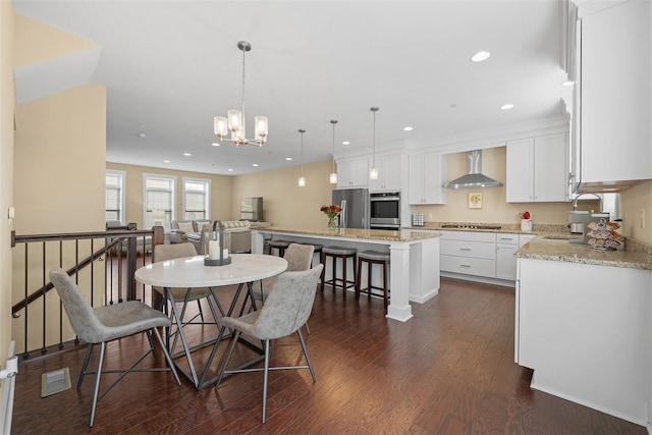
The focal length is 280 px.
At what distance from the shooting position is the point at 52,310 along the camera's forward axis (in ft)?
9.02

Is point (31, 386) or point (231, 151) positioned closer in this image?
point (31, 386)

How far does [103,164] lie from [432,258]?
13.5ft

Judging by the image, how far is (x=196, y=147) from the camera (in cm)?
612

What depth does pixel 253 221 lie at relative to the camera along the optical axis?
9.40m

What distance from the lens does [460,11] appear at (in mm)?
1940

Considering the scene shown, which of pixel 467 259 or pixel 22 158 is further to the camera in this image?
pixel 467 259

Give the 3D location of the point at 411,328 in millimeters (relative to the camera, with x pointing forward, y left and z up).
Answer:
(2791, -861, -1123)

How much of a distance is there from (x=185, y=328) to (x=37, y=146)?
227 cm

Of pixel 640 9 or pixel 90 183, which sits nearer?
pixel 640 9

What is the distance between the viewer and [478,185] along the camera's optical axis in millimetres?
4887

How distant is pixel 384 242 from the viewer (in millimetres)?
3174

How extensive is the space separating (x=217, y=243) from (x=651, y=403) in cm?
278

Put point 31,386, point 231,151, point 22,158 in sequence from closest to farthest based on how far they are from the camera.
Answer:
point 31,386, point 22,158, point 231,151

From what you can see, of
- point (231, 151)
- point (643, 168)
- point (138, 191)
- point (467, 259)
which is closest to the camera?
point (643, 168)

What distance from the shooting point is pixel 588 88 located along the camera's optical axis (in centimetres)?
168

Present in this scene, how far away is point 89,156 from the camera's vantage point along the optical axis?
294cm

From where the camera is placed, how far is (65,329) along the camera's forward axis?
275 cm

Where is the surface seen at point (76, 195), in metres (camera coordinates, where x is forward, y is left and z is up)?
(2.88, 2.60, 0.23)

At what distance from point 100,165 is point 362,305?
11.2ft

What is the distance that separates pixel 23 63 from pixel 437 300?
15.5ft

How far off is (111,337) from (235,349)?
98cm

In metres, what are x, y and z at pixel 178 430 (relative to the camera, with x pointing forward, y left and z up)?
(1.47, 0.78, -1.13)
